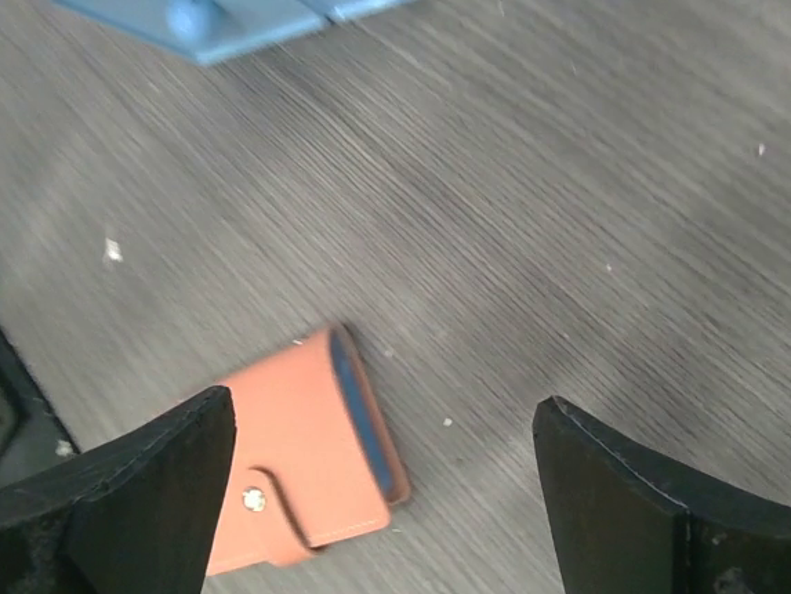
The small metal snap stud at (253, 500) lies at roughly 24 cm from the camera.
To reach the small metal snap stud at (253, 500), the hand has to go left.
